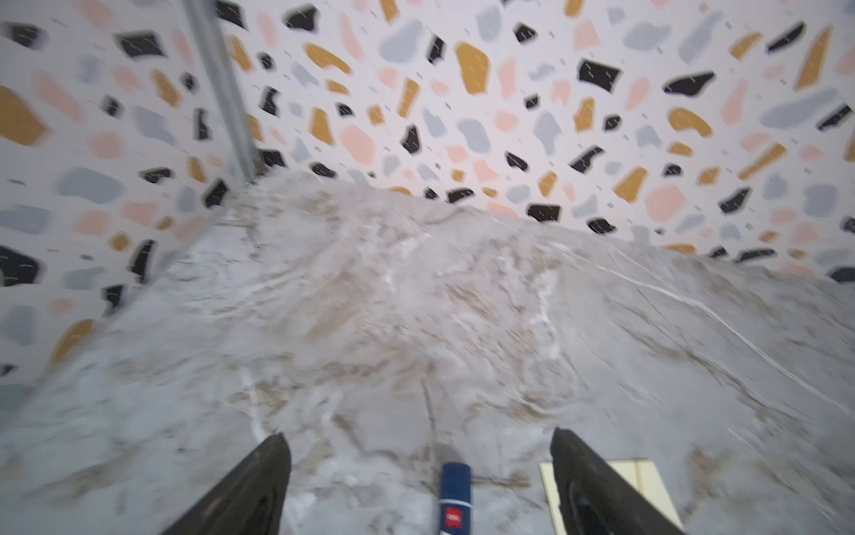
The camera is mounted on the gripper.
Q: What lateral offset do the fingertips have to make up to be aligned with the glue stick located at x=456, y=497 in centimetres? Round it. Leave out the unit. Use signs: + is right.
A: +3
Q: remaining gripper advance to the glue stick located at x=456, y=497 in centimetres? Round it. Leave out the unit.
A: 7
